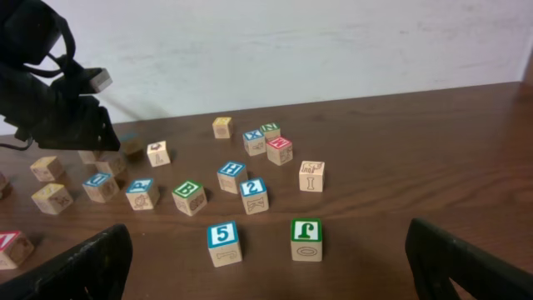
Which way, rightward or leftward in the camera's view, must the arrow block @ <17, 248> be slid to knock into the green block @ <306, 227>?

Rightward

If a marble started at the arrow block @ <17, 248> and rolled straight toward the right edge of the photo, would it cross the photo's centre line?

Yes

